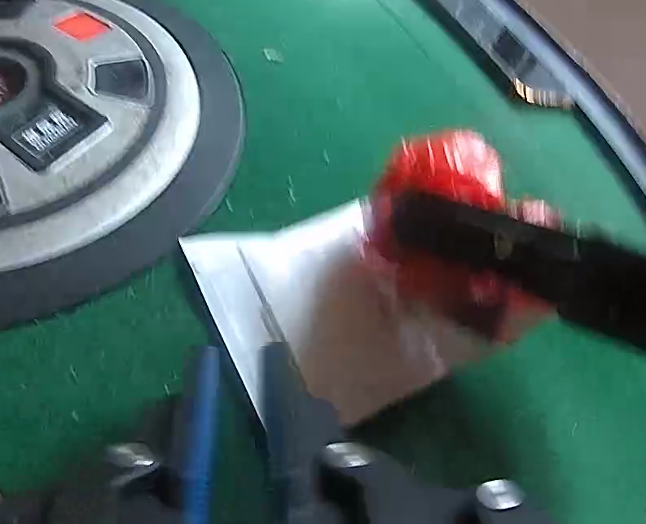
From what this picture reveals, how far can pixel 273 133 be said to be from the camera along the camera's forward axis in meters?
0.214

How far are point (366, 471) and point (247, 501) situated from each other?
0.217 feet

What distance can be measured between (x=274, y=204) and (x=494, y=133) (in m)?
0.167

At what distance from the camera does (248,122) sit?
21.2 cm

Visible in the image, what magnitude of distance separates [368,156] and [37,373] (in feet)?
0.550

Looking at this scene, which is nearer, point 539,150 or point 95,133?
point 95,133

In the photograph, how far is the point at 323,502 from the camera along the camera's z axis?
0.077 metres

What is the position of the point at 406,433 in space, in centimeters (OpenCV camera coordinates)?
(2.9, 5.7, 15.9)

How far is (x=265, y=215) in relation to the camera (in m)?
0.187

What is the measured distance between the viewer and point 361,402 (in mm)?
155

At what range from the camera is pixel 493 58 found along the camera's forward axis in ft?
1.101

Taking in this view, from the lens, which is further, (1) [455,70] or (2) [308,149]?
(1) [455,70]

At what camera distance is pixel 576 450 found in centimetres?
18.4

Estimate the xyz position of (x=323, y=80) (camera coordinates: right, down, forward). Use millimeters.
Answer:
(2, -94, 252)

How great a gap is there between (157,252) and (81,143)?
56 millimetres

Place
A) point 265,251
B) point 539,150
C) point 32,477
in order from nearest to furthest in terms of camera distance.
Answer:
point 32,477 → point 265,251 → point 539,150

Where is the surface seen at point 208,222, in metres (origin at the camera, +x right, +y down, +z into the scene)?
(-0.041, -0.014, 0.175)

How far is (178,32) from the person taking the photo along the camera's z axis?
231 mm

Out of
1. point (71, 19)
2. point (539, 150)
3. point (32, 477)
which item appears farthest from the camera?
point (539, 150)

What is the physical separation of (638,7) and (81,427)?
1.177 meters

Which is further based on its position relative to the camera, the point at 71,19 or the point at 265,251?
the point at 71,19

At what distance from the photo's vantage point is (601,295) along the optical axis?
0.091 meters

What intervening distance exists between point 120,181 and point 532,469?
189 millimetres
